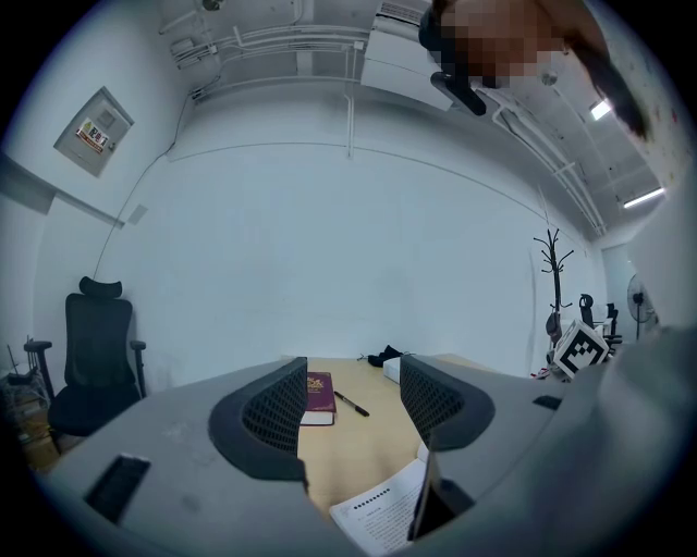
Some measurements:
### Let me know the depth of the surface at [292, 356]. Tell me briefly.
Maybe 0.768 meters.

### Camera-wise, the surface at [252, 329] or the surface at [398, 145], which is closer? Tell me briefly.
The surface at [252, 329] is nearer the lens.

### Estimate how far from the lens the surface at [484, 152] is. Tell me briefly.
Approximately 1.233 meters.

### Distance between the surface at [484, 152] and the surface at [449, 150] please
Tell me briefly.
0.608 meters

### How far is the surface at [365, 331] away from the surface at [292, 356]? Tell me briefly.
I get 0.399 meters.

